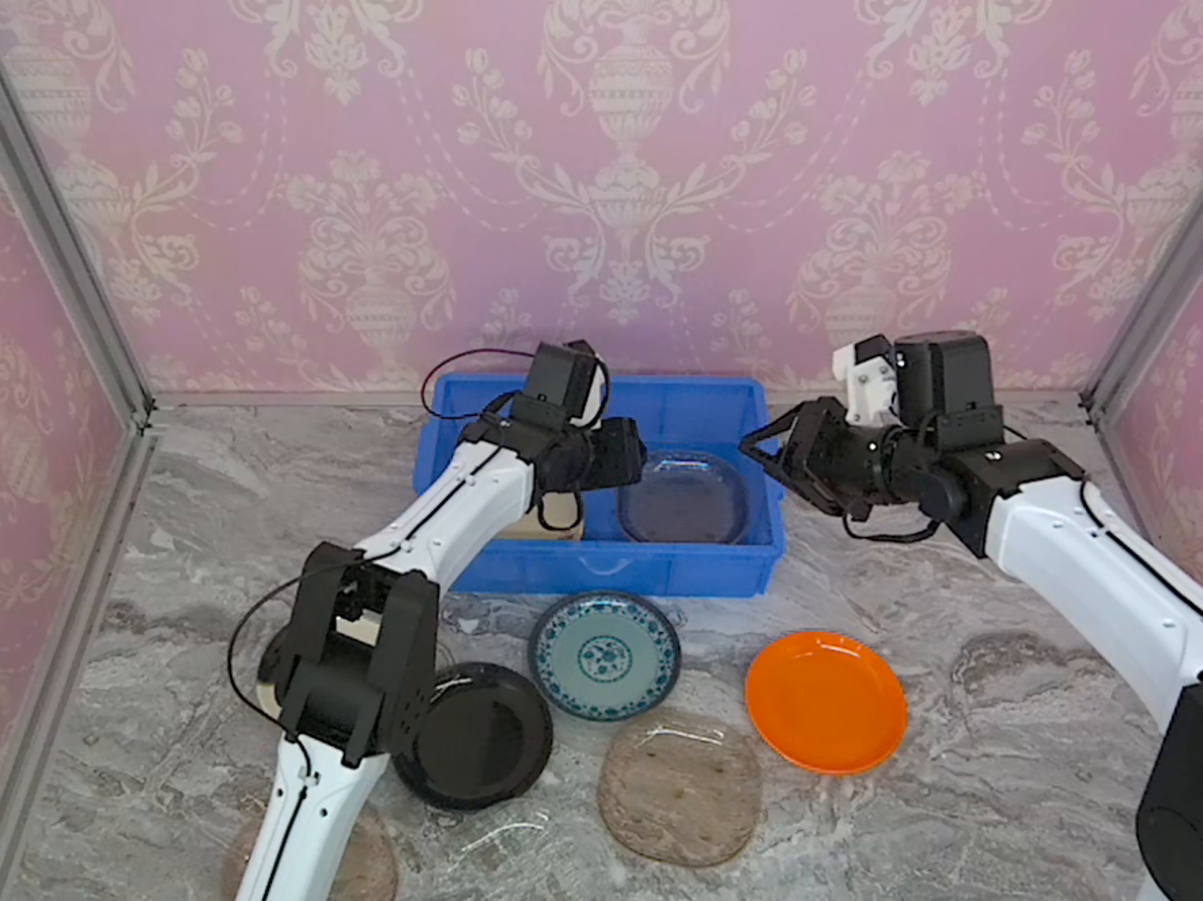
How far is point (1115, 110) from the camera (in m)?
0.982
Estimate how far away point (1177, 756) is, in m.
0.498
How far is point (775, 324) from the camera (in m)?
1.190
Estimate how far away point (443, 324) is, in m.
1.185
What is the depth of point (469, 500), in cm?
75.3
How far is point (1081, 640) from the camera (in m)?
1.027
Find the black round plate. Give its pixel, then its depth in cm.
(458, 746), 94.6 cm
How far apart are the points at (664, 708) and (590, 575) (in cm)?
16.3
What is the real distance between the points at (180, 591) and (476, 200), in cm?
51.6
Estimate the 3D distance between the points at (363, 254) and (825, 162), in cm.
49.9
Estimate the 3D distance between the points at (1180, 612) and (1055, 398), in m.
0.812
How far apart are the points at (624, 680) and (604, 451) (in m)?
0.225
